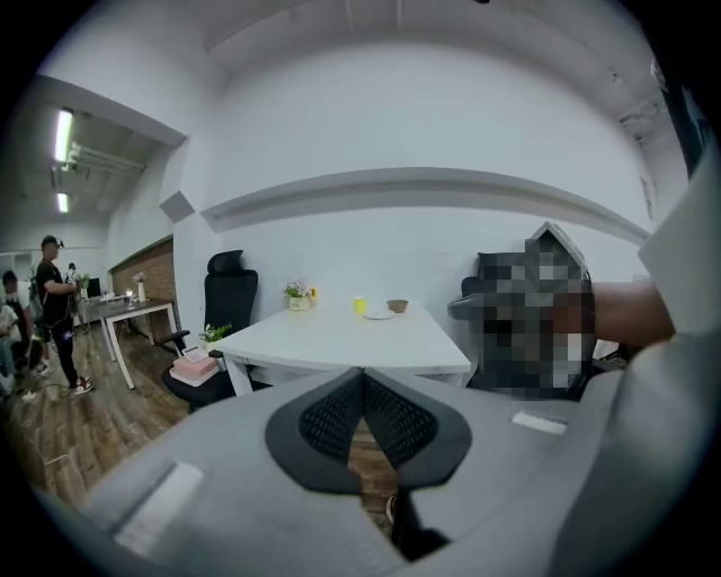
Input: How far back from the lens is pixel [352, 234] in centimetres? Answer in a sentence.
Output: It's about 94.8 centimetres away.
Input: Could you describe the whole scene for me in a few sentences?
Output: A wide fisheye view shows a white table against a plain white wall, with flowers, a yellow cup, a plate and a brown bowl on it. A black office chair on the left holds a pink box-like item, while a pixelated area and part of an arm are on the right. Farther left, people are in another part of the room with wood-look flooring, and a gripper's dark jaws fill the foreground.
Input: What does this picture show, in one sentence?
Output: It shows a fisheye view from a gripper facing a white table with a few items on it in an office-like room, with people in the background on the left.
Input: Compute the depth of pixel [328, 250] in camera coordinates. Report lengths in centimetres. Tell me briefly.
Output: 97.9 centimetres, roughly.
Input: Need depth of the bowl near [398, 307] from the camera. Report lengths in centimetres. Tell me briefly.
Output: Looks like 82.1 centimetres.
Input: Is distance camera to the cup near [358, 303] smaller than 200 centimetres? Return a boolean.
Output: True
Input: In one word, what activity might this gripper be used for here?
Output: Tidying
